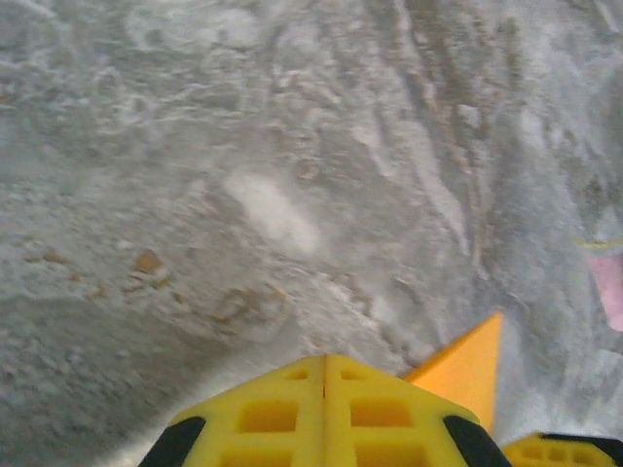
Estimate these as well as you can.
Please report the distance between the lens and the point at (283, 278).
The point at (283, 278) sits about 10.3 centimeters away.
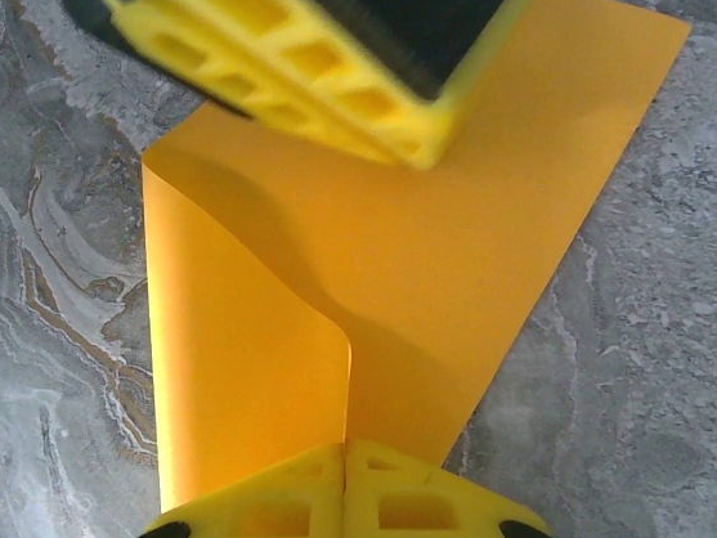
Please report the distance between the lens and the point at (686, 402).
The point at (686, 402) sits about 10.1 centimeters away.
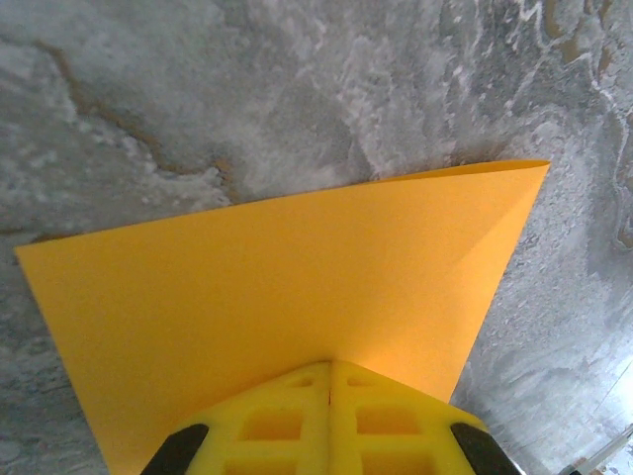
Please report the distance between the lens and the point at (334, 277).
The point at (334, 277) sits about 7.4 centimeters away.
